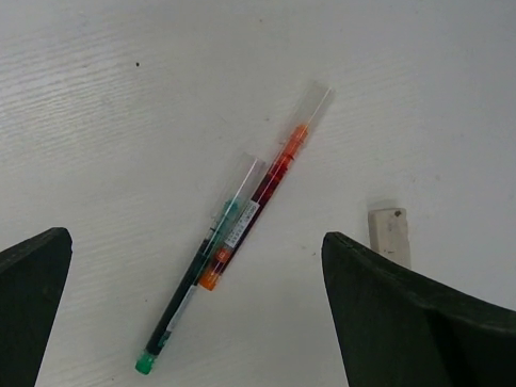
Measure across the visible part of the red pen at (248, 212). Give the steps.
True size ≈ 14.2 cm
Endpoints: (203, 287), (324, 87)
Size in the image = √((324 - 203)² + (287 - 87)²) = 234 px
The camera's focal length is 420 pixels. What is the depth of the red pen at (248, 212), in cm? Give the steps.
Distance from the camera = focal length × true size / size in the image = 420 × 14.2 / 234 = 25.5 cm
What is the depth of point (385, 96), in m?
0.262
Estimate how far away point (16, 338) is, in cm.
11.0
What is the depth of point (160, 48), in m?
0.246
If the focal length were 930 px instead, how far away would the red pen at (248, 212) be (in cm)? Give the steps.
Distance from the camera = focal length × true size / size in the image = 930 × 14.2 / 234 = 56.4 cm
